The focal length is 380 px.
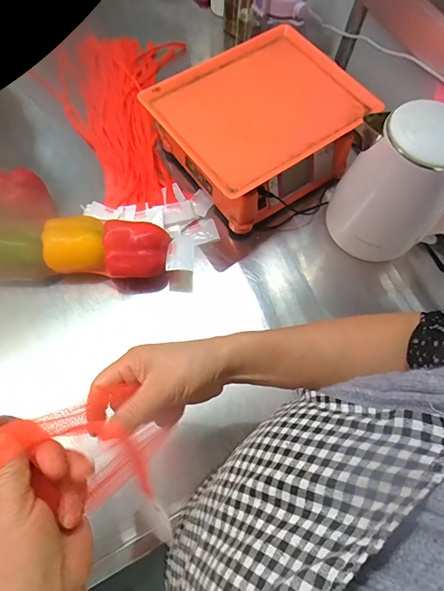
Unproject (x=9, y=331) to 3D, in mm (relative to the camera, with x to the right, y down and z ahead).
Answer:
(-310, 52, 548)

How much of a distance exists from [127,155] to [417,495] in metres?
0.66

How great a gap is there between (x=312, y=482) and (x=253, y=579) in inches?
2.12

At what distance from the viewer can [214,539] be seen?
0.767 feet

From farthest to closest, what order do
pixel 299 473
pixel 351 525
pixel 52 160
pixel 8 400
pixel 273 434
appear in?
pixel 52 160 → pixel 8 400 → pixel 273 434 → pixel 299 473 → pixel 351 525

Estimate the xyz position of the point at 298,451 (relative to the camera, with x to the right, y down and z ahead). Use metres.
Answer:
(0.045, 0.091, 0.219)

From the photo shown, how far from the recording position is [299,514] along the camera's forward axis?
0.20 metres

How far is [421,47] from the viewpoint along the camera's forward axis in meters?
0.58

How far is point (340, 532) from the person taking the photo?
0.17 meters

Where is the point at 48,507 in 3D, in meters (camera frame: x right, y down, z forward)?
(-0.121, 0.148, 0.262)

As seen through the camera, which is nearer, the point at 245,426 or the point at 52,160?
the point at 245,426

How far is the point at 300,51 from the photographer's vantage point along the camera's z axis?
63.2 cm

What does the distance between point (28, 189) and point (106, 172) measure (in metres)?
0.14

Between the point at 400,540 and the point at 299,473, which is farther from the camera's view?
the point at 299,473

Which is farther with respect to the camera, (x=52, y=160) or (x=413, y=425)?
(x=52, y=160)

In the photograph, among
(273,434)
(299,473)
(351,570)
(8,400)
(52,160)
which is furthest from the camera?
(52,160)

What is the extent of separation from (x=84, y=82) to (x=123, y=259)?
0.46 m

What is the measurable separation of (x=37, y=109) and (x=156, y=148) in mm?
256

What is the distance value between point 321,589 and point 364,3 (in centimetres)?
84.7

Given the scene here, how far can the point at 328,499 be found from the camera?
188 millimetres

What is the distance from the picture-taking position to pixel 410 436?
0.598 ft

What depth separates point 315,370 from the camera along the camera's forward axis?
13.92 inches

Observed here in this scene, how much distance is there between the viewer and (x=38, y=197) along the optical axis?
0.56m
